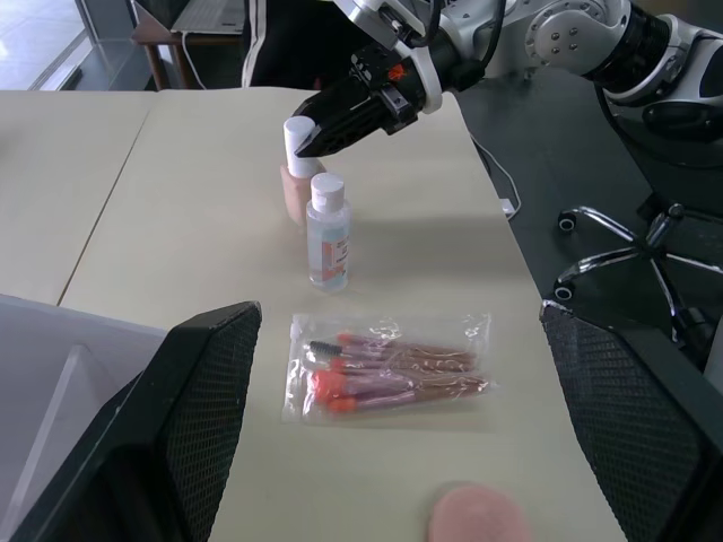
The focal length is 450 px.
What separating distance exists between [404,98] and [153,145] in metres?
0.316

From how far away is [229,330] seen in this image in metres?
0.082

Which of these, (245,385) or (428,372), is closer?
(245,385)

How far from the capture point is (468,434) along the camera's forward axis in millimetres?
286

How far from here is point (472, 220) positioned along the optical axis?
1.402 feet

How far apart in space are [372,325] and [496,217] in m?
0.179

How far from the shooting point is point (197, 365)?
67mm

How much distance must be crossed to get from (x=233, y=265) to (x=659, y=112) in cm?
35.6

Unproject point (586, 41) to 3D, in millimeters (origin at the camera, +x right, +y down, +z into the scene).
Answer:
(159, -161, 311)

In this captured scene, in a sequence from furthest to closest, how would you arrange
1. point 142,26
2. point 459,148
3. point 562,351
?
point 142,26, point 459,148, point 562,351

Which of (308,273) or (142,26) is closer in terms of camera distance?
(308,273)

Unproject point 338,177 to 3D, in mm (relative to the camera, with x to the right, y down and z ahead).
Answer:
(-15, -62, 301)

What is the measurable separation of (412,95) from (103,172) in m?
0.334

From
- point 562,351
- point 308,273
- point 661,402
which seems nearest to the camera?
point 661,402

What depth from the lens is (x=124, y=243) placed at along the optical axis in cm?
39.4

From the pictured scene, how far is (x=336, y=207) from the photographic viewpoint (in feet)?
0.999

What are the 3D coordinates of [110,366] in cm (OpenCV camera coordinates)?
(-13.5, 5.2, 23.7)

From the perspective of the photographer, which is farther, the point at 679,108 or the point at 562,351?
the point at 679,108

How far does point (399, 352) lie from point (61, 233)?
0.321 metres

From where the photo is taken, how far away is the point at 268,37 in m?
0.816

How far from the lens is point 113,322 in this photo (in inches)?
8.79

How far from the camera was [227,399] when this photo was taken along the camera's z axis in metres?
0.079

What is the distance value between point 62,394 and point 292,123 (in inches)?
9.23
